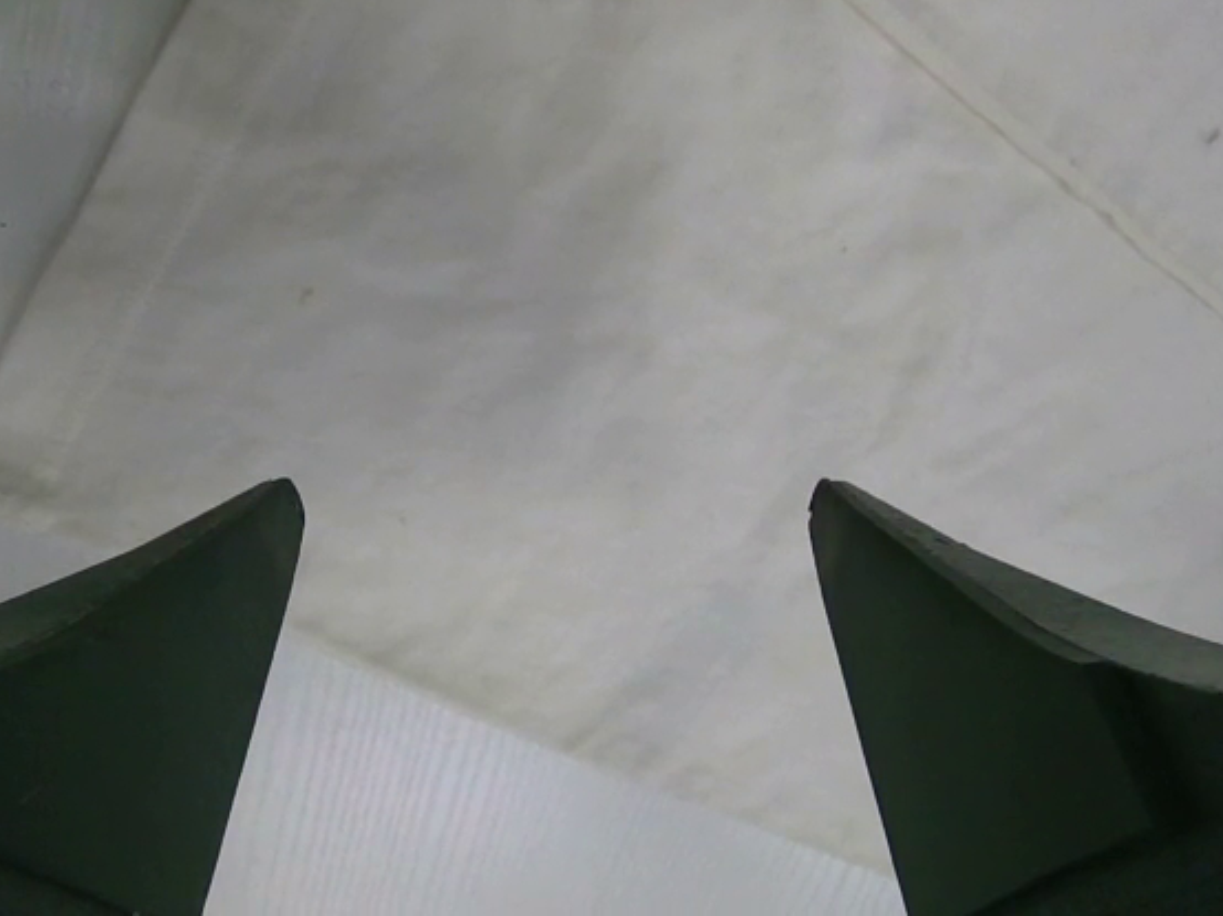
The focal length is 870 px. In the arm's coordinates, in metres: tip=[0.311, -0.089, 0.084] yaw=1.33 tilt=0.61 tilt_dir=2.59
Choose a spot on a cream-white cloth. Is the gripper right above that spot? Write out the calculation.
Cream-white cloth: at (544, 210)
Spot straight below the gripper: (487, 390)
Gap right in the picture ≈ 0.014 m
Gap up in the picture ≈ 0.044 m
Picture right, in the arm's axes = (cos(yaw), sin(yaw)) = (cos(1.33), sin(1.33)) = (0.238, 0.971)
Picture up, in the arm's axes = (-sin(yaw), cos(yaw)) = (-0.971, 0.238)
Move = gap right × picture right + gap up × picture up = 0.014 × (0.238, 0.971) + 0.044 × (-0.971, 0.238) = (-0.039, 0.024) m
Target = tip + move = (0.311, -0.089) + (-0.039, 0.024) = (0.272, -0.065) m
Length of the move = √((-0.039)² + 0.024²) = 0.046 m
Lined up (within 0.02 m)? 0.046 ≥ 0.02, so no
